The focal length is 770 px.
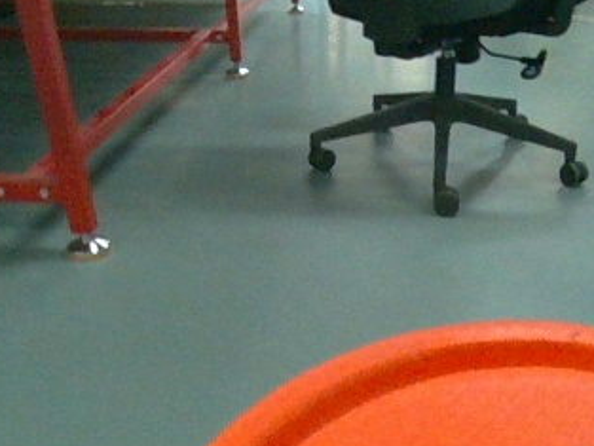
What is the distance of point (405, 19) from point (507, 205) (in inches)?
17.38

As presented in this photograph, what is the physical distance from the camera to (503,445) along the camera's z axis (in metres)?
0.095

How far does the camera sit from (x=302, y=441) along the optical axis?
0.102 meters

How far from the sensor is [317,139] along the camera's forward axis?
1835 mm

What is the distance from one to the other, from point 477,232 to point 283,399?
145.2 cm

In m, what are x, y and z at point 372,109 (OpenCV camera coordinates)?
(0.228, -0.338, 2.327)

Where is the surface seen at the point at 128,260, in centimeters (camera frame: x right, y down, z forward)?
(-31.0, 7.4, 145.5)

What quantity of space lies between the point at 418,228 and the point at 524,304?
346 millimetres

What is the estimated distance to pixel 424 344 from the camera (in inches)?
4.03

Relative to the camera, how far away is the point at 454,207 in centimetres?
159.3

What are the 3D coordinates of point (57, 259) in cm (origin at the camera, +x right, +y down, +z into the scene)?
(-44.2, 7.1, 147.5)

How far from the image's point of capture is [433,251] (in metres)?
1.447

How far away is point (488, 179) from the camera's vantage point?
5.828 ft

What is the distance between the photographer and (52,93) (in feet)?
4.453

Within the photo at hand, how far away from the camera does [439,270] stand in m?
1.371
